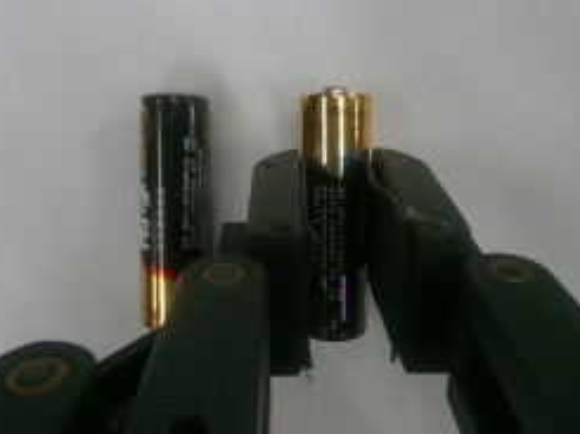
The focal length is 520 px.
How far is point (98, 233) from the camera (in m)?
0.118
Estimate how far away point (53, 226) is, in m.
0.118
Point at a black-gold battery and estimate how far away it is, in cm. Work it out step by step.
Location: (174, 112)
Endpoints: (143, 211), (207, 211)
Size in pixels = 207 - 143 = 64 px
Real size ≈ 1.3 cm
Depth = focal length · real size / size in pixels = 520 · 1.3 / 64 = 10.6 cm
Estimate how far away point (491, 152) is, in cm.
11.4
